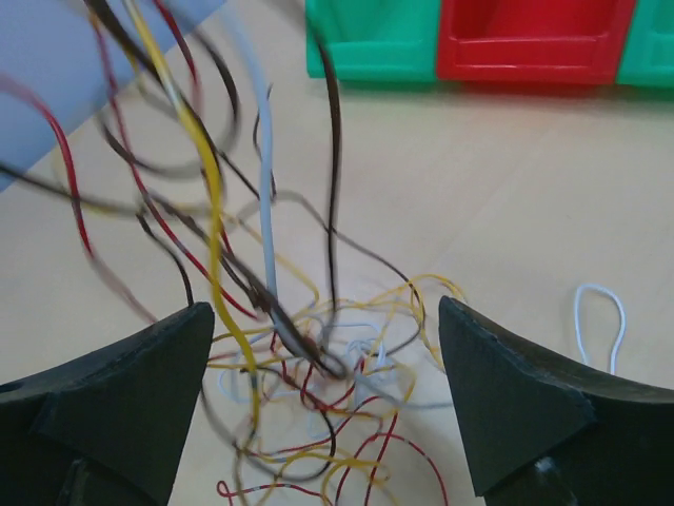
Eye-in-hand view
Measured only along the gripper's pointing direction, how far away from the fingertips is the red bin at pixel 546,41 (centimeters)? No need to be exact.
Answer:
The red bin at pixel 546,41: 21 cm.
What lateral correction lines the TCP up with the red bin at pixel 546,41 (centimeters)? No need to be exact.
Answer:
Close to 15 cm right.
